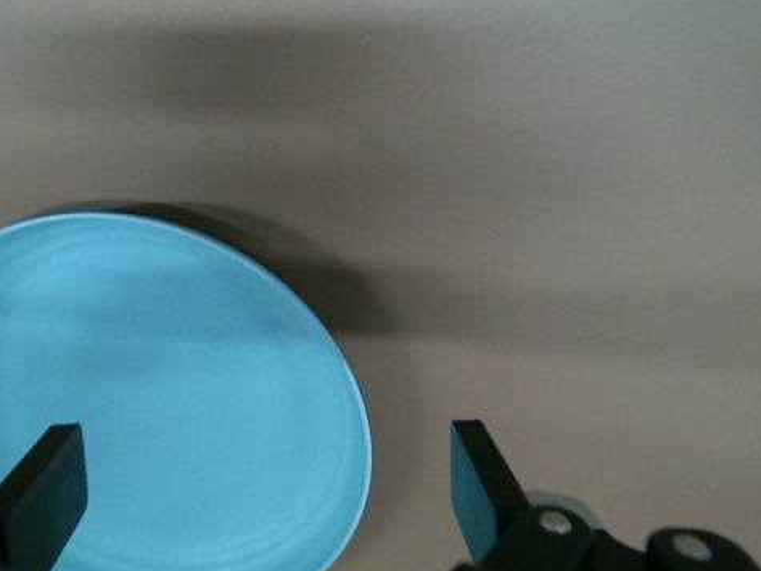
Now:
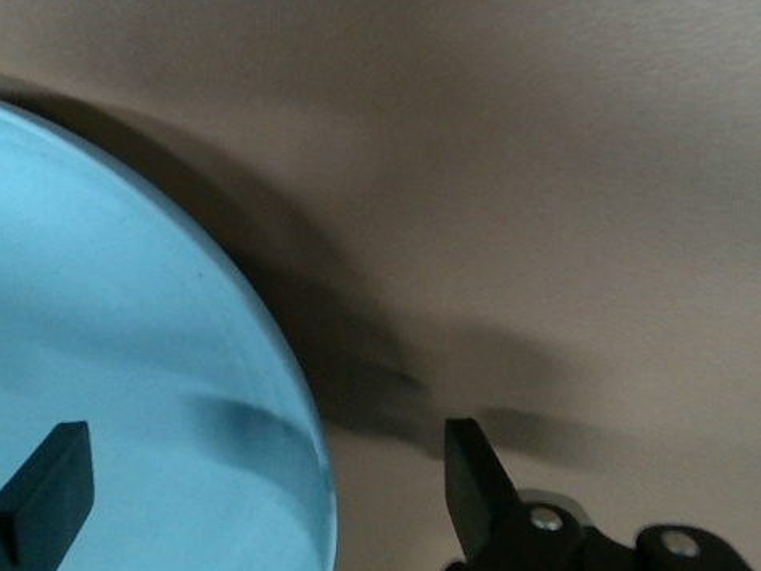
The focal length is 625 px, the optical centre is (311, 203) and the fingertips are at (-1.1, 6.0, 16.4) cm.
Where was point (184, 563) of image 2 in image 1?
[283, 495]
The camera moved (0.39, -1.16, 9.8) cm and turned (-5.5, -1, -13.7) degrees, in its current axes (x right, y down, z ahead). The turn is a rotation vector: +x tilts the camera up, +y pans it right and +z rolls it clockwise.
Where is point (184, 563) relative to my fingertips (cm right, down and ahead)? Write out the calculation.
In image 1: (283, 495)
Lens distortion: small
Corrected for the turn = (283, 495) rotated by (5.5, 1, 13.7) degrees = (236, 412)
Shift in y = 412 - 563 = -151 px
Pixels from centre = 412 - 203 = 209 px
Depth = (focal length * move down - pixels from centre * move ahead) / shift = (625 * (-1.16) - 209 * 9.8) / (-151) = (-725 - 2048.2) / (-151) = -2773.2 / (-151) = 18.4 cm
Right of the camera = (x - centre x) * depth / focal length = (184 - 311) * 18.4 / 625 = -3.7 cm
Down from the camera = (y - centre y) * depth / focal length = (563 - 203) * 18.4 / 625 = 10.6 cm
Offset = (right, down, depth) - fingertips = (-3.7, 10.6, 18.4) - (-1.1, 6.0, 16.4) = (-2.6, 4.6, 2.0) cm
If I closed now, would that point be between the fingertips? no
